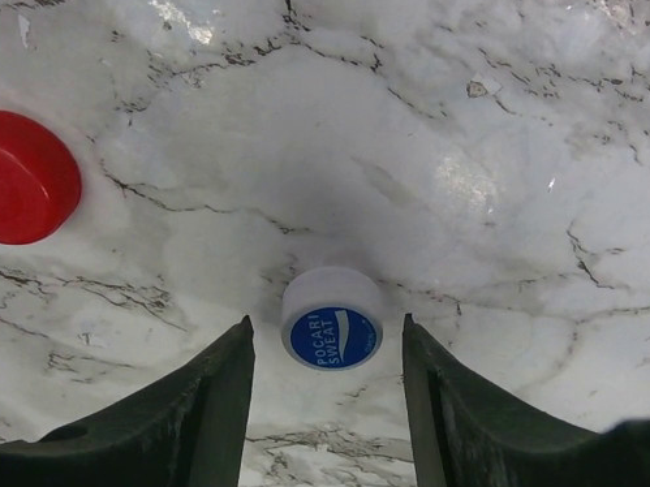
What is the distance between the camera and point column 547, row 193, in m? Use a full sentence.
Relative to the camera, point column 547, row 193 sits at a depth of 0.134 m.
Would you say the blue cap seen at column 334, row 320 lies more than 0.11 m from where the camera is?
yes
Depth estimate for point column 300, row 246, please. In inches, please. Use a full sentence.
The range from the camera to point column 300, row 246 is 5.7 in.
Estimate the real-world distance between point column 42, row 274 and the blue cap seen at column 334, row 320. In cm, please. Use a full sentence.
The distance of point column 42, row 274 from the blue cap seen at column 334, row 320 is about 8.8 cm.
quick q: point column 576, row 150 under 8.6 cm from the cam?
no
